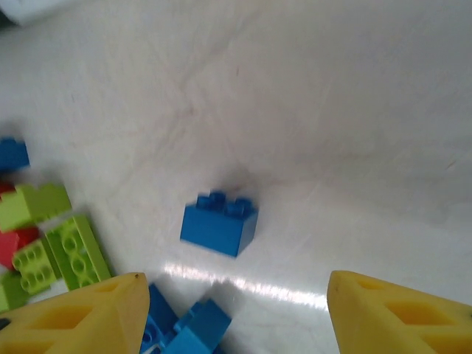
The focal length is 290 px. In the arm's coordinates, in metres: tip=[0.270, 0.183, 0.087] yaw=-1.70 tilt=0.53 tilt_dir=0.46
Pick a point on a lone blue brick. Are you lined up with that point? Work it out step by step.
Lone blue brick: at (219, 222)
Where the gripper would land: (277, 236)
Gap right in the picture ≈ -0.023 m
Gap up in the picture ≈ 0.012 m
Picture right, in the arm's axes = (cos(yaw), sin(yaw)) = (cos(-1.70), sin(-1.70)) = (-0.129, -0.992)
Picture up, in the arm's axes = (-sin(yaw), cos(yaw)) = (0.992, -0.129)
Move = gap right * picture right + gap up * picture up = -0.023 * (-0.129, -0.992) + 0.012 * (0.992, -0.129) = (0.015, 0.021) m
New position = tip + move = (0.270, 0.183) + (0.015, 0.021) = (0.285, 0.204) m
Length of the move = sqrt(0.015^2 + 0.021^2) = 0.026 m
Lined up (within 0.02 m)? 0.026 >= 0.02, so no
